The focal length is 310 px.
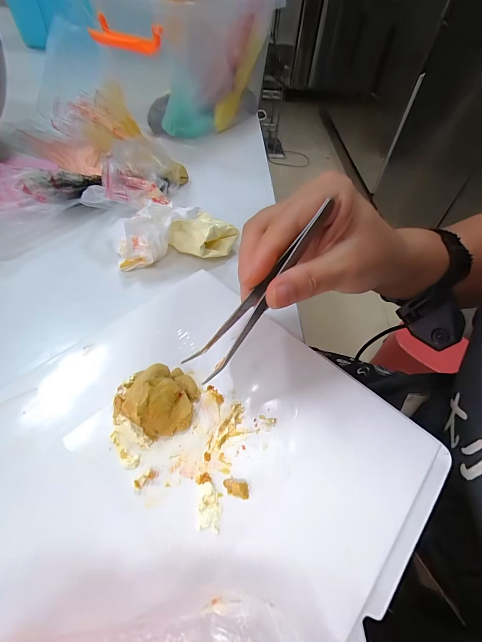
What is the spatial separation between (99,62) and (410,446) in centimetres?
57.3

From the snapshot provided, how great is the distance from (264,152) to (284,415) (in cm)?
44.6

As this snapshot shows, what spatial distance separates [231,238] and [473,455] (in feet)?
0.834

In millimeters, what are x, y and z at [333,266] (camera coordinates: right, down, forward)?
(50, -29, 166)

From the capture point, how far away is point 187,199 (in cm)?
39.9

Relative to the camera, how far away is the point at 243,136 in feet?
1.677

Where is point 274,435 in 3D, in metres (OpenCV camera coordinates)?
(0.020, 0.067, 0.180)

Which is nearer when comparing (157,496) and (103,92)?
(157,496)

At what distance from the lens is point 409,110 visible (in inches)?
58.95

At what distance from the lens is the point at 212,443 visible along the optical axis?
17.5cm

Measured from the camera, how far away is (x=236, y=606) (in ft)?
0.396

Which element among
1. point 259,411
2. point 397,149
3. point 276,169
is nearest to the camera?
point 259,411

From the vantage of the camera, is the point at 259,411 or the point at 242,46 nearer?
the point at 259,411

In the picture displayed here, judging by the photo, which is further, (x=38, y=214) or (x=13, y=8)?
(x=13, y=8)

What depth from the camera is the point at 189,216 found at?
0.271 m

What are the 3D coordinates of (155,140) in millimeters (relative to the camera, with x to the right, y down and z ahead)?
(-136, -287, 489)

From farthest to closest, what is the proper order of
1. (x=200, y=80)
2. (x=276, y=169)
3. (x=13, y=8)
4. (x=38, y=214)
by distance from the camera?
(x=276, y=169), (x=13, y=8), (x=200, y=80), (x=38, y=214)

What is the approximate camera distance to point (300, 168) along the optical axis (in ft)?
7.896

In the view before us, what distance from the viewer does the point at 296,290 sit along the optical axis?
0.524 feet

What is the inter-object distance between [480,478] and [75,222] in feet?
1.329

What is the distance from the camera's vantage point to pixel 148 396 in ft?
0.544

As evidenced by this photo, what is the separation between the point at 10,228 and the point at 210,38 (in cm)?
35.4

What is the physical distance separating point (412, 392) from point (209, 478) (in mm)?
302
